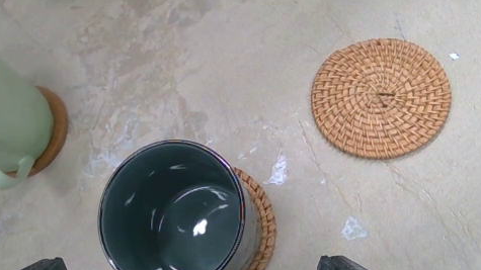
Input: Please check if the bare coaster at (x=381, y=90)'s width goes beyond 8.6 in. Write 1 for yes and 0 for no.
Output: 0
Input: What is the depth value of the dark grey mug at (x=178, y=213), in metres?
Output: 0.333 m or so.
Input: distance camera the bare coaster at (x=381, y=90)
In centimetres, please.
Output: Roughly 32.5 cm.
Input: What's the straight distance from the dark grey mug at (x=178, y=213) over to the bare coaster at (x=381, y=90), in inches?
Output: Roughly 7.0 in in a straight line.
